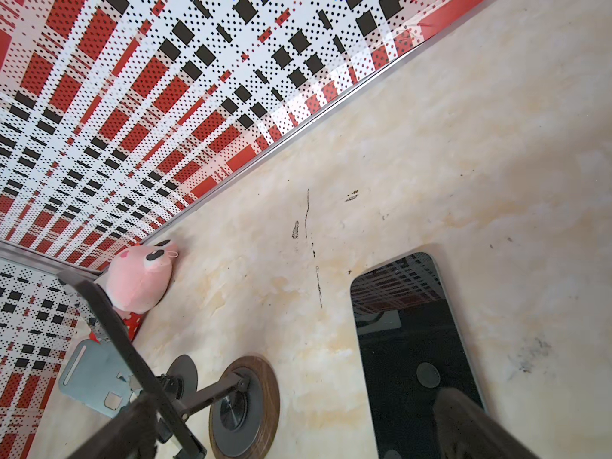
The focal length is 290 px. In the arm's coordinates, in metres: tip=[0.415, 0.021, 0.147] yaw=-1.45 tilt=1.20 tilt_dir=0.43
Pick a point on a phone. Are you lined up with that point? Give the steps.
Phone: pixel (413, 355)
Going straight down, the gripper lands at: (422, 442)
Error right in the picture: about 0.007 m (as if seen from straight overhead; perspective puts the point's pixel left of the landing spot)
Error up in the picture: about 0.047 m
Picture right, in the arm's axes = (cos(yaw), sin(yaw)) = (cos(-1.45), sin(-1.45)) = (0.121, -0.993)
Picture up, in the arm's axes = (-sin(yaw), cos(yaw)) = (0.993, 0.121)
Move = error right * picture right + error up * picture up = 0.007 * (0.121, -0.993) + 0.047 * (0.993, 0.121) = (0.048, -0.001) m
New position = tip + move = (0.415, 0.021) + (0.048, -0.001) = (0.463, 0.020) m
Length of the move = sqrt(0.048^2 + (-0.001)^2) = 0.048 m
Lined up (within 0.02 m)? 0.048 >= 0.02, so no
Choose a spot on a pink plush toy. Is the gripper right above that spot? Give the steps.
Pink plush toy: pixel (138, 274)
Going straight down, the gripper lands at: (422, 442)
Error right in the picture: about -0.347 m
Error up in the picture: about 0.216 m
Picture right, in the arm's axes = (cos(yaw), sin(yaw)) = (cos(-1.45), sin(-1.45)) = (0.121, -0.993)
Picture up, in the arm's axes = (-sin(yaw), cos(yaw)) = (0.993, 0.121)
Move = error right * picture right + error up * picture up = -0.347 * (0.121, -0.993) + 0.216 * (0.993, 0.121) = (0.173, 0.371) m
New position = tip + move = (0.415, 0.021) + (0.173, 0.371) = (0.588, 0.392) m
Length of the move = sqrt(0.173^2 + 0.371^2) = 0.409 m
Lined up (within 0.02 m)? 0.409 >= 0.02, so no
